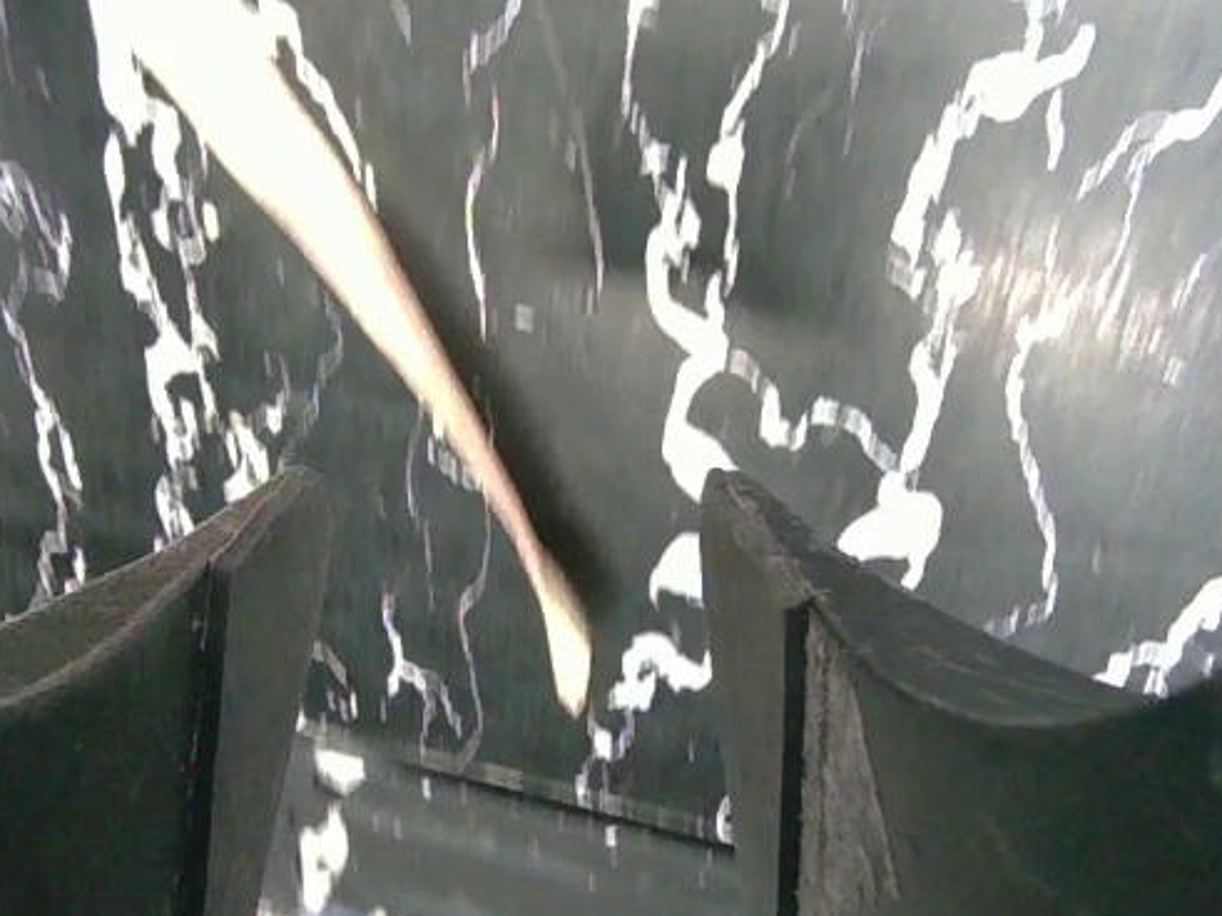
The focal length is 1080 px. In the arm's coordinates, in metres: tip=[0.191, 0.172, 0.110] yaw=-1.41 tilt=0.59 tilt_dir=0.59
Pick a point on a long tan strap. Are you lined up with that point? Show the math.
Long tan strap: pixel (257, 130)
Going straight down, the gripper lands at: (642, 297)
Gap right in the image ≈ -0.090 m
Gap up in the image ≈ 0.034 m
Image right, in the arm's axes = (cos(yaw), sin(yaw)) = (cos(-1.41), sin(-1.41)) = (0.160, -0.987)
Image up, in the arm's axes = (-sin(yaw), cos(yaw)) = (0.987, 0.160)
Move = gap right * image right + gap up * image up = -0.090 * (0.160, -0.987) + 0.034 * (0.987, 0.160) = (0.019, 0.094) m
New position = tip + move = (0.191, 0.172) + (0.019, 0.094) = (0.210, 0.266) m
Length of the move = sqrt(0.019^2 + 0.094^2) = 0.096 m
Lined up (within 0.02 m)? 0.096 >= 0.02, so no
